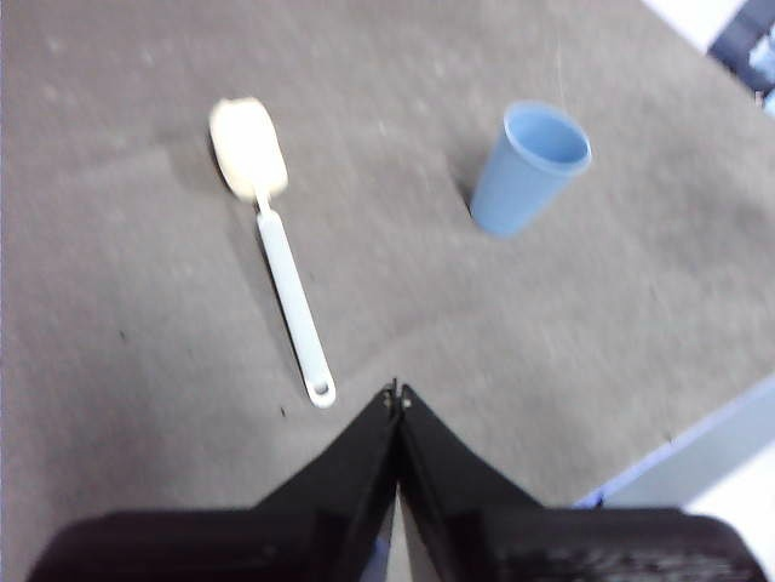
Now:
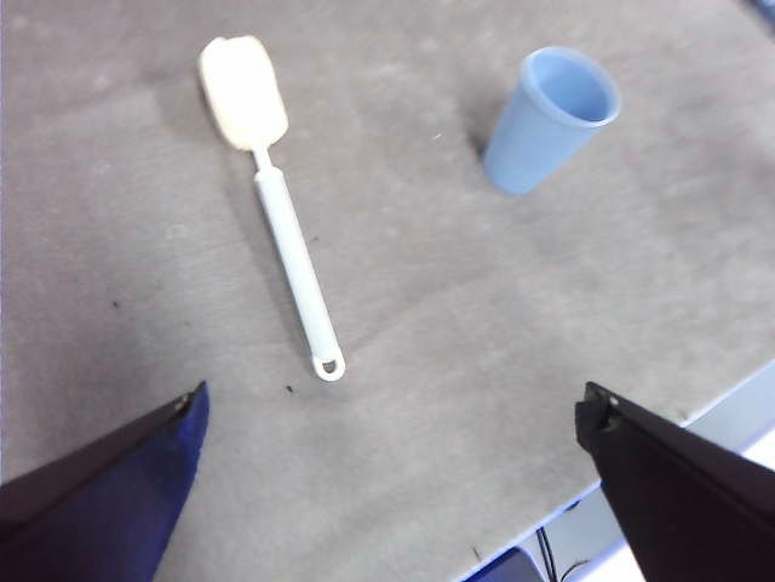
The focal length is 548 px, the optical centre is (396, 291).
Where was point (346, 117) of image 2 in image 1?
[342, 169]
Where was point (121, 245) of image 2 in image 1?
[131, 282]
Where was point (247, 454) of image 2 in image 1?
[241, 473]
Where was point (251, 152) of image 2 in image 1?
[255, 201]
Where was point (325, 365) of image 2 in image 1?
[317, 390]
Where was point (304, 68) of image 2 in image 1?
[304, 128]
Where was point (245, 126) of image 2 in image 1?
[248, 177]
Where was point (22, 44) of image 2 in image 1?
[51, 110]
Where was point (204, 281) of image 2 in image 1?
[205, 314]
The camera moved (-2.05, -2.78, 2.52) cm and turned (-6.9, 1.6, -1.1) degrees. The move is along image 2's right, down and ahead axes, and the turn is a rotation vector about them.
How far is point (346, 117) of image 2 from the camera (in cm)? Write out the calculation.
Same point in image 1: (342, 169)
Lens distortion: small
Without the rotation = (342, 169) rotated by (6.9, -1.6, 1.1) degrees = (327, 96)
Parallax in y = 96 - 117 = -21 px
Pixels from centre = 96 - 291 = -195 px
Depth = (focal length * move down - pixels from centre * move ahead) / parallax = (548 * (-2.78) - (-195) * 2.52) / (-21) = (-1523.44 - (-491.4)) / (-21) = -1032.04 / (-21) = 49.1 cm
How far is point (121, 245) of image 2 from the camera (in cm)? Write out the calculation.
Same point in image 1: (131, 282)
Lens distortion: small
Without the rotation = (131, 282) rotated by (6.9, -1.6, 1.1) degrees = (110, 210)
Parallax in y = 210 - 245 = -35 px
Pixels from centre = 210 - 291 = -81 px
Depth = (focal length * move down - pixels from centre * move ahead) / parallax = (548 * (-2.78) - (-81) * 2.52) / (-35) = (-1523.44 - (-204.12)) / (-35) = -1319.32 / (-35) = 37.7 cm
